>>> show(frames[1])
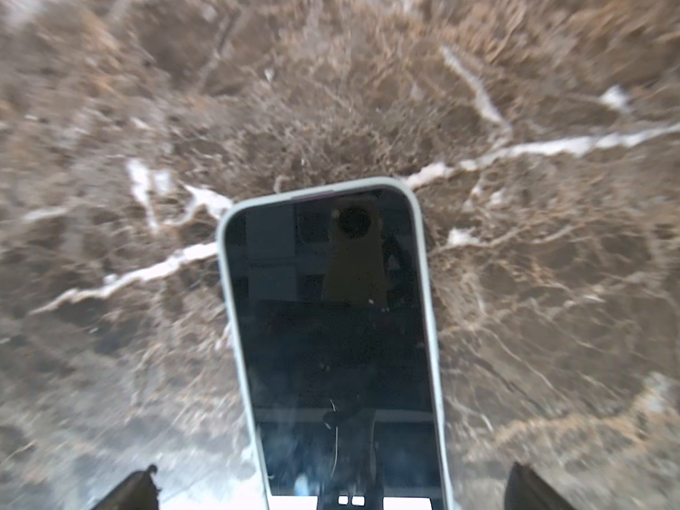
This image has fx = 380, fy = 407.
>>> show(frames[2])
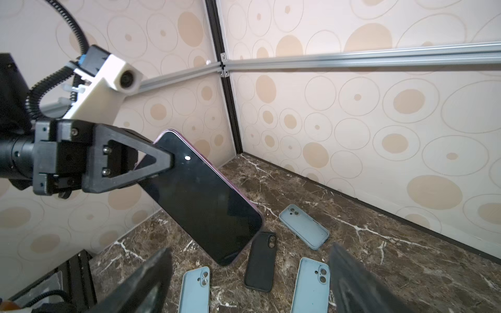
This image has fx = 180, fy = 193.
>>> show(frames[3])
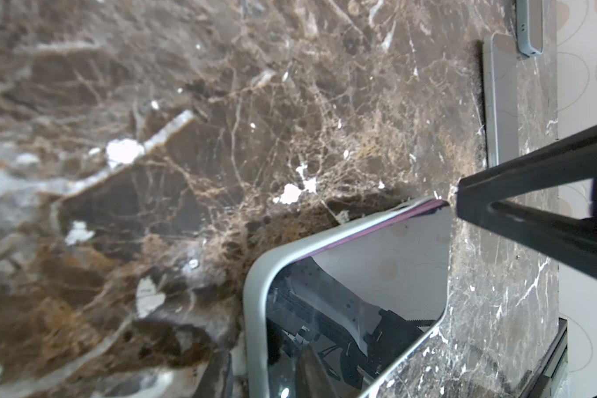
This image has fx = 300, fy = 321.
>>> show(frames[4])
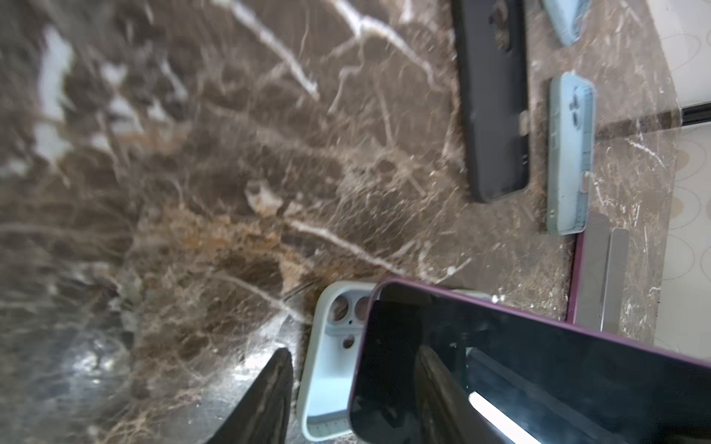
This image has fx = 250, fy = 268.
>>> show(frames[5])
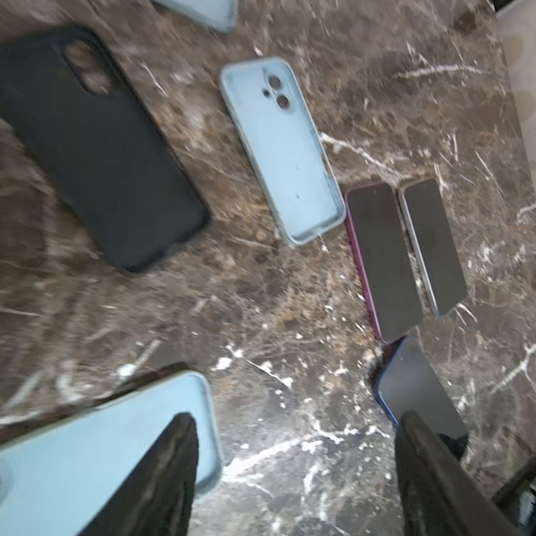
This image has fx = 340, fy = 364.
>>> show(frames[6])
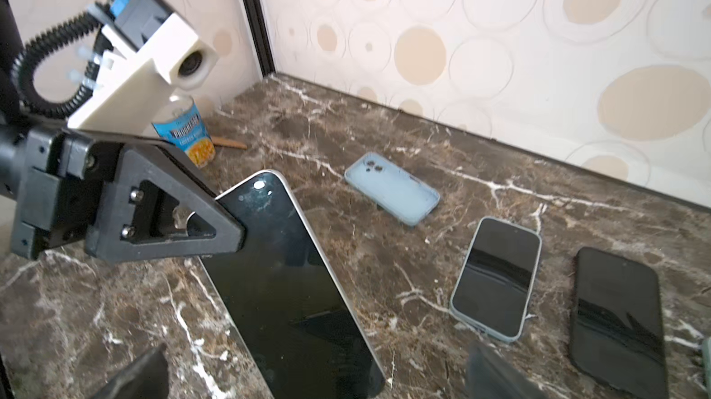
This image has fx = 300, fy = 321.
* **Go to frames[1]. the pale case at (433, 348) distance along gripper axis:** 5.2 centimetres
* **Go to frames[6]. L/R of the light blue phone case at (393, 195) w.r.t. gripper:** right
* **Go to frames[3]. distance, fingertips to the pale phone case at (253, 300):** 2.0 centimetres
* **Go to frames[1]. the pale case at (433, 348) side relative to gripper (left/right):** right
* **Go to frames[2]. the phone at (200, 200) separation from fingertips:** 10.9 centimetres
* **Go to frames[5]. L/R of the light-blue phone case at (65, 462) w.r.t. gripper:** left
